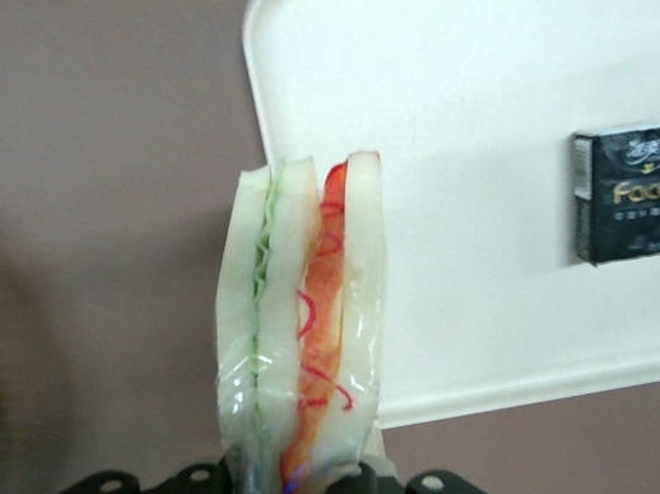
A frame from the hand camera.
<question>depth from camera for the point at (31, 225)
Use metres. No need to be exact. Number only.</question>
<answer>0.29</answer>
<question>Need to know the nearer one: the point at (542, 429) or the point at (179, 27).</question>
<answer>point at (179, 27)</answer>
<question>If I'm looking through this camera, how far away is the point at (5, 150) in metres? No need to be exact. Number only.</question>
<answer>0.28</answer>
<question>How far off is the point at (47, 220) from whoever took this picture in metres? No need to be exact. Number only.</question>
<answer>0.29</answer>
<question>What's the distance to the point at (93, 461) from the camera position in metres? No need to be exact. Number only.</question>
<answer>0.33</answer>
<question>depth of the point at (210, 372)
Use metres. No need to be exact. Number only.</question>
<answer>0.32</answer>
